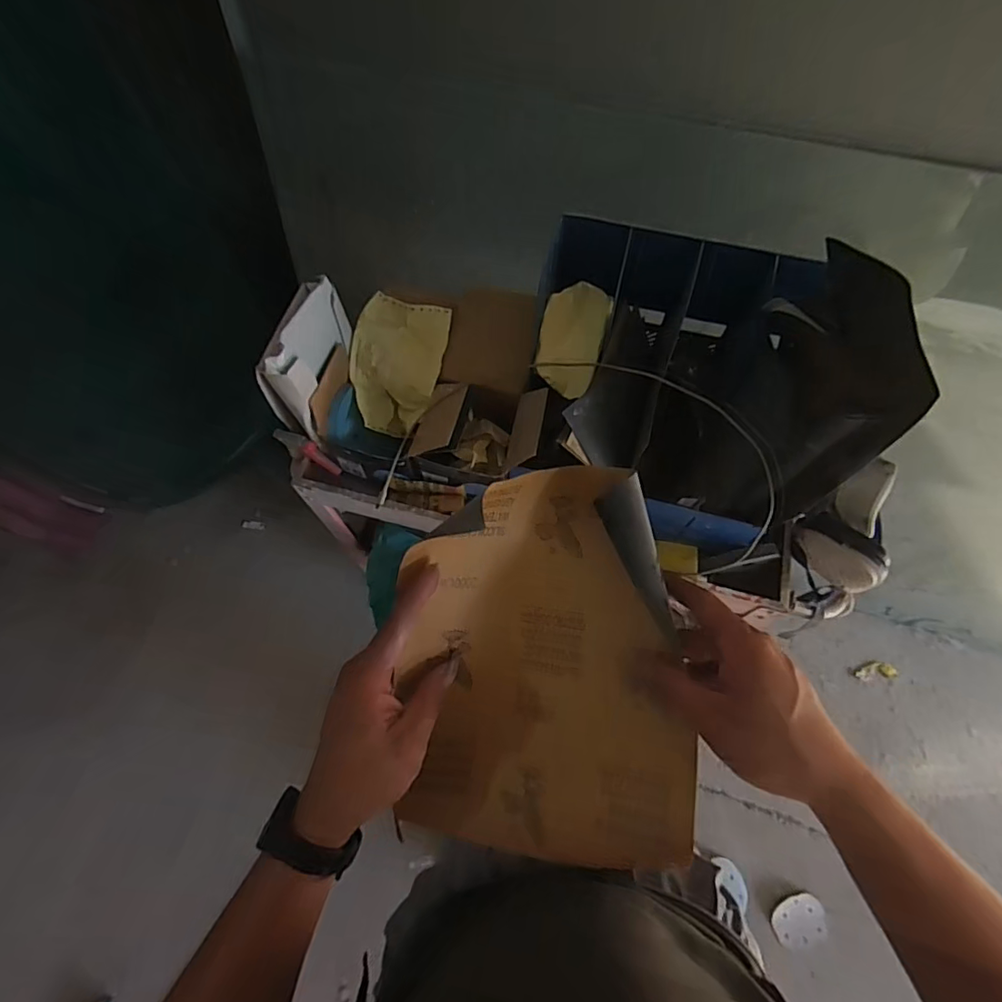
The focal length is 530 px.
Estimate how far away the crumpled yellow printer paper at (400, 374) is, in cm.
79.1
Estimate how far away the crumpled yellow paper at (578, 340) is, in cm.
70.6
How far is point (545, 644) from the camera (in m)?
0.333
